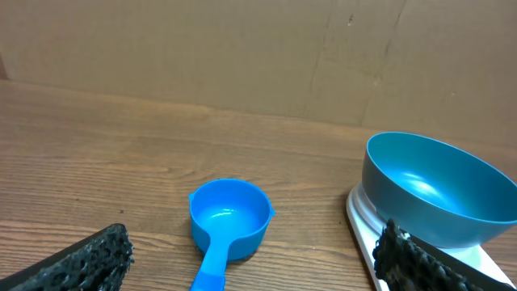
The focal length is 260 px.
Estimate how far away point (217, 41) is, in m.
0.55
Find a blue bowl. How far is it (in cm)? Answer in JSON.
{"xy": [446, 195], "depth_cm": 35.5}
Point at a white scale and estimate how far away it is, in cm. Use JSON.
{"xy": [367, 222], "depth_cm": 31.7}
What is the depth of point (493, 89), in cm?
61.5
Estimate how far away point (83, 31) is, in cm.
53.2
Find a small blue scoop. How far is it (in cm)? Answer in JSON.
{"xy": [232, 212], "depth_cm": 31.8}
